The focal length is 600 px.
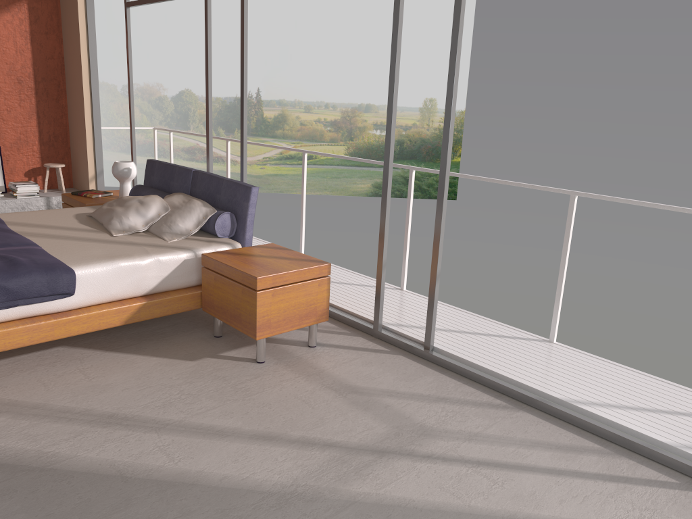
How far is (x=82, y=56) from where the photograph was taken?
23.0 ft

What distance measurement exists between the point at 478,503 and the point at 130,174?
14.2 feet

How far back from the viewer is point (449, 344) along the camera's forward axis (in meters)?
3.85

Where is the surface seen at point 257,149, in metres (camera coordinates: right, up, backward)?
(-3.53, 4.42, -23.98)

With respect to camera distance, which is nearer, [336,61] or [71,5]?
[71,5]

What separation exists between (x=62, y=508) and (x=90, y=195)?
381 cm

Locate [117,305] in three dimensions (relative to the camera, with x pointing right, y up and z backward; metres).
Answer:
(-1.37, -0.28, -3.59)

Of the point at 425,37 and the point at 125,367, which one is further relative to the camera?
the point at 425,37

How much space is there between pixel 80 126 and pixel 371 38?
17726 millimetres

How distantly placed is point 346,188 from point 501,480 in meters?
22.3

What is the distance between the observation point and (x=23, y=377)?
10.9 ft

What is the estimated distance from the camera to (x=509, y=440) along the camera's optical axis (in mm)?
2921

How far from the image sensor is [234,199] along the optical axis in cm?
435

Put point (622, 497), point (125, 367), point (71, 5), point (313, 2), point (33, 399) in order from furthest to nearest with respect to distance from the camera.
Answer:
point (313, 2) > point (71, 5) > point (125, 367) > point (33, 399) > point (622, 497)

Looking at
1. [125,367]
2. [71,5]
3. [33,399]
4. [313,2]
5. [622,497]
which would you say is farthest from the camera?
[313,2]

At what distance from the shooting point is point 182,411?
120 inches

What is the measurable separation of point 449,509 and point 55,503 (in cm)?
155

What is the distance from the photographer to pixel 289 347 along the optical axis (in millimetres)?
3883

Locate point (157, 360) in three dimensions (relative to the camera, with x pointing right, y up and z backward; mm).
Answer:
(-1129, -606, -3596)

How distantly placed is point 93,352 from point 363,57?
21.4 m

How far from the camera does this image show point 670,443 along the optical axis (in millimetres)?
2826

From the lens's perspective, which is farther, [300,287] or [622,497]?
[300,287]

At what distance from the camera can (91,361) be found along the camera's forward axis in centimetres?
354
